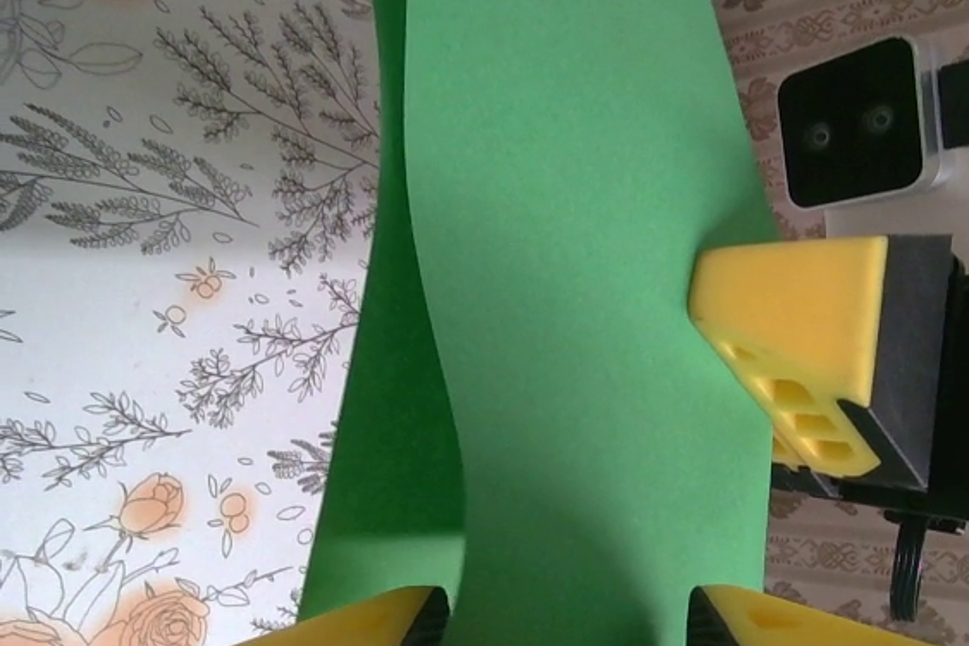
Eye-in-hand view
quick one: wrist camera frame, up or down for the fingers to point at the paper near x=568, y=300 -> up
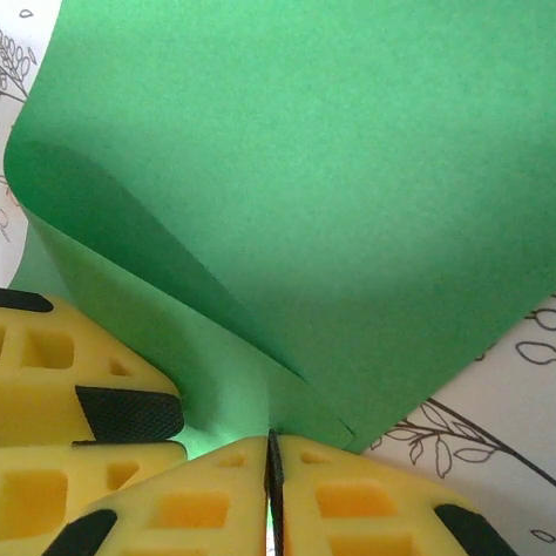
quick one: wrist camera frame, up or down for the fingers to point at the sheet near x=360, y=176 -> up
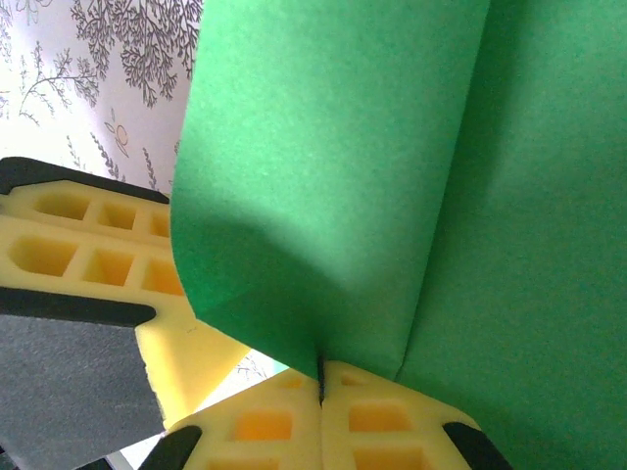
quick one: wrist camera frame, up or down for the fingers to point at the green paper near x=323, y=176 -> up
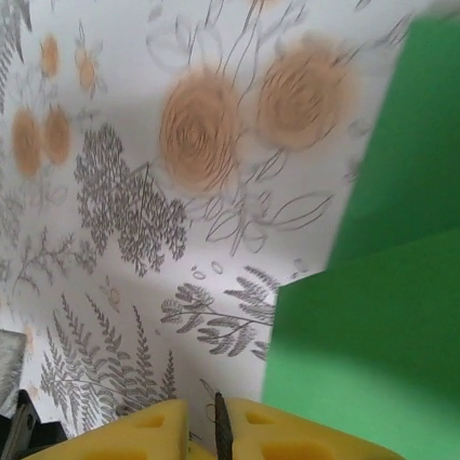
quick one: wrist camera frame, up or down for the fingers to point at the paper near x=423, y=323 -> up
